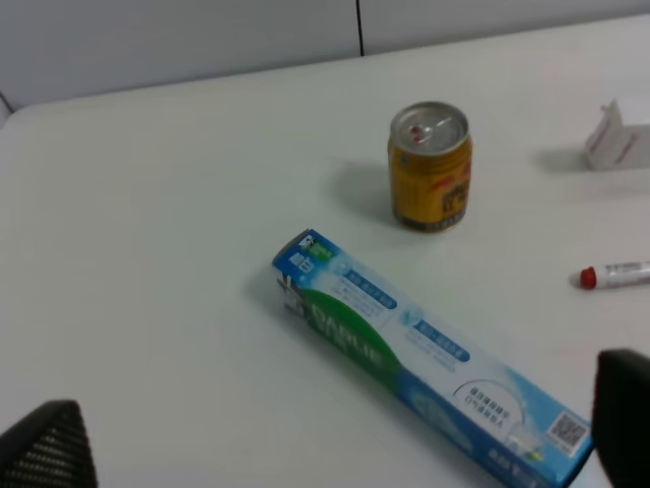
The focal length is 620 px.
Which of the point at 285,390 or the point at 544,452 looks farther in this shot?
the point at 285,390

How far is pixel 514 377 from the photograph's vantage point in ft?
1.238

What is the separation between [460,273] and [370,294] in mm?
109

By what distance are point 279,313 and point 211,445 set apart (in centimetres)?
11.5

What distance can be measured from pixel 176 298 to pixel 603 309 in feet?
1.106

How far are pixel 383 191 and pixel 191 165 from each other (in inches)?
7.89

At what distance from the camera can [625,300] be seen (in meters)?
0.470

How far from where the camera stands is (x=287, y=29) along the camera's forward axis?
2.299 ft

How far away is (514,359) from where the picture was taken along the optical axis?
44.8cm

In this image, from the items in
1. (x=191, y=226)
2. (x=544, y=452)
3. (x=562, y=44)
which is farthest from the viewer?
(x=562, y=44)

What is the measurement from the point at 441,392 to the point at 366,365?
0.075m

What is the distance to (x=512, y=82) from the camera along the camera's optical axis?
66.8 centimetres

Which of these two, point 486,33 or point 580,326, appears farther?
point 486,33

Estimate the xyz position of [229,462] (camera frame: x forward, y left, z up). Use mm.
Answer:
(419, 64, -150)

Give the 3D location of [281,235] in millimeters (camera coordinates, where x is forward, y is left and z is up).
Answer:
(554, 38, 3)

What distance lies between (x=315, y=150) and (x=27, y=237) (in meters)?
0.286

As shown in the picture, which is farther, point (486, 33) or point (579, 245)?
point (486, 33)

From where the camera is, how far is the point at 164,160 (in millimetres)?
642

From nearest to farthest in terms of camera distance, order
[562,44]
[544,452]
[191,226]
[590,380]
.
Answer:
[544,452]
[590,380]
[191,226]
[562,44]

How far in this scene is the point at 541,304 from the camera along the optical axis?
477 millimetres

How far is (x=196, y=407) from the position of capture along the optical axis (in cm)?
44.9

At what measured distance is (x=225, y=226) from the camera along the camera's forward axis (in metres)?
0.568

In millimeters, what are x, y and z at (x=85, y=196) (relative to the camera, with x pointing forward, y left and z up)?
(615, 236, 42)
